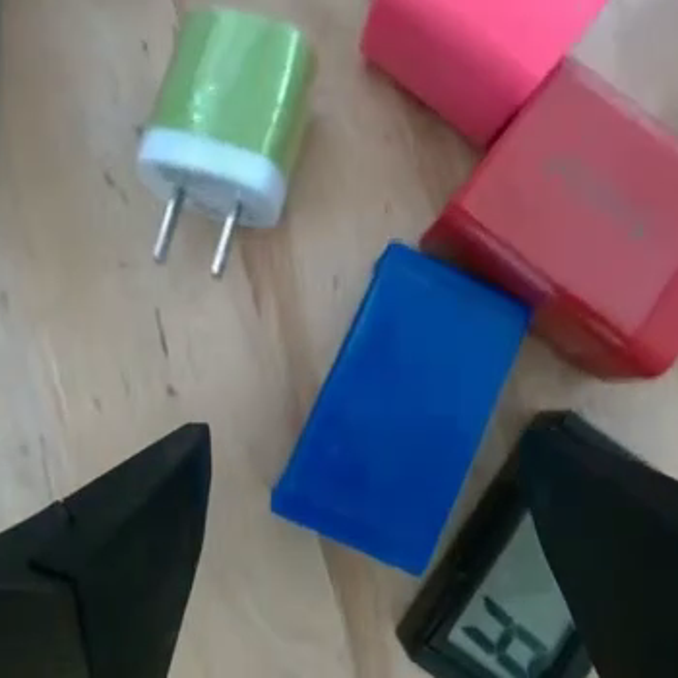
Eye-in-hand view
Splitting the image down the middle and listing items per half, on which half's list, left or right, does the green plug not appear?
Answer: right
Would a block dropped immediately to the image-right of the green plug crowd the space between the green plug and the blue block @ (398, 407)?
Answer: yes
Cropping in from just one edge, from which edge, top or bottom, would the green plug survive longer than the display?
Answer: bottom
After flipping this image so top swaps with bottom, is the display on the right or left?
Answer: right
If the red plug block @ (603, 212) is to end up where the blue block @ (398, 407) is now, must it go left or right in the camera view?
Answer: left
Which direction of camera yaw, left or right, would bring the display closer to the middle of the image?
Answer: right
